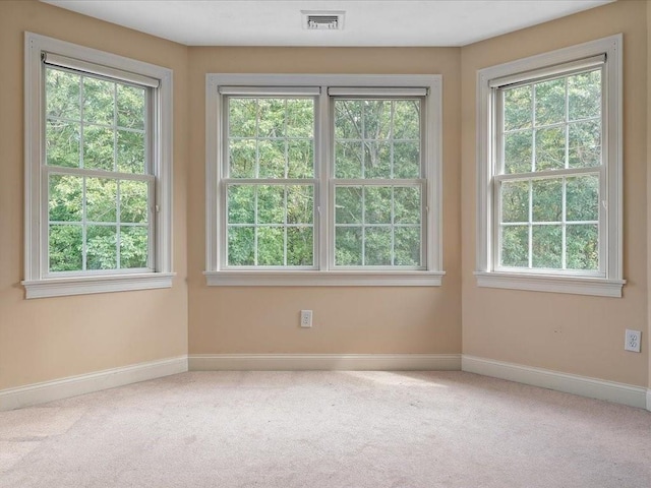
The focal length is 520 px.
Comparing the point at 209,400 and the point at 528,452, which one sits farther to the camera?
the point at 209,400

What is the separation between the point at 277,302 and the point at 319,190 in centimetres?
94

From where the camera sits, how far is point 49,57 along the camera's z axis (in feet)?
10.7

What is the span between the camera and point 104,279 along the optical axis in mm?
3543

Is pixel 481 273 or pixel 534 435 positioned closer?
pixel 534 435

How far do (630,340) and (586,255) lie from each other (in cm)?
59

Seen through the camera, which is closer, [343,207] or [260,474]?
[260,474]

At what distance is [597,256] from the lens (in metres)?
3.41

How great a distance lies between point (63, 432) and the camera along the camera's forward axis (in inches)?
108

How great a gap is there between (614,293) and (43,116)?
3.80m

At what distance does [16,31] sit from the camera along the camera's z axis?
10.3ft

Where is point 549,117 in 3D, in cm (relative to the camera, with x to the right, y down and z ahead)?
(158, -89, 363)

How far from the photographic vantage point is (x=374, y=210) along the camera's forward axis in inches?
161

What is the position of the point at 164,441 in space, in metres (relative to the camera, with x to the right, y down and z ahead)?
(-0.82, 1.00, 2.62)

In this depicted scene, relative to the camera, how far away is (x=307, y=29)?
12.0ft

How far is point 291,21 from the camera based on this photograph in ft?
11.6

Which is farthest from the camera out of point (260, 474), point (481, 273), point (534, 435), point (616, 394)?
point (481, 273)

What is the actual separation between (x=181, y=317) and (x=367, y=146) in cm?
198

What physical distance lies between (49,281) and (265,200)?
63.6 inches

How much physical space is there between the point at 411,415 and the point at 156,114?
9.18ft

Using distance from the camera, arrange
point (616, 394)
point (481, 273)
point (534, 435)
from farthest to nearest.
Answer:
point (481, 273) → point (616, 394) → point (534, 435)

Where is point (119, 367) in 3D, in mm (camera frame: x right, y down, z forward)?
(-1460, 876, 3656)

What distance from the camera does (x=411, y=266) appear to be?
13.5 feet
